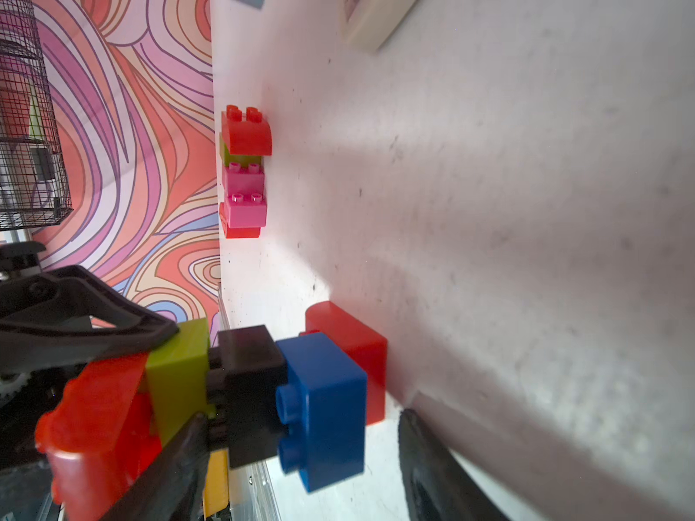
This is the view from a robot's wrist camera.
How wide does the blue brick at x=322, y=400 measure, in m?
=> The blue brick at x=322, y=400 measures 0.026 m across.
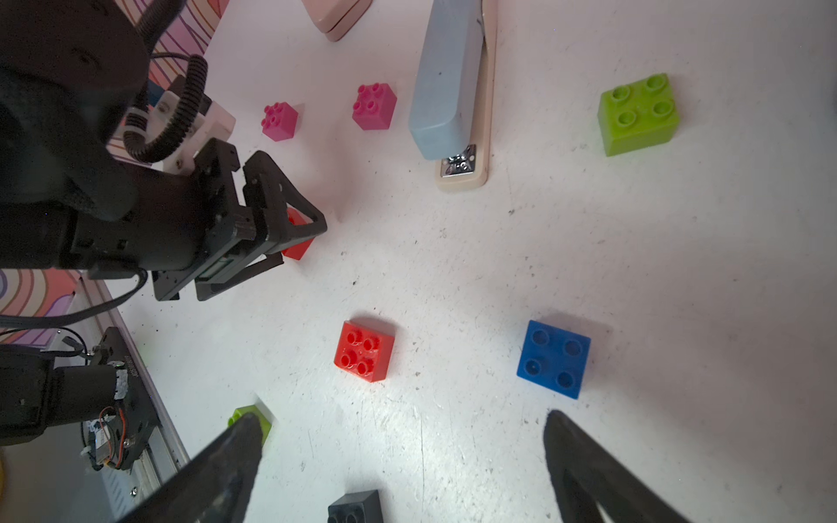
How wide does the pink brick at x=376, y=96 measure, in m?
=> The pink brick at x=376, y=96 measures 0.036 m across.
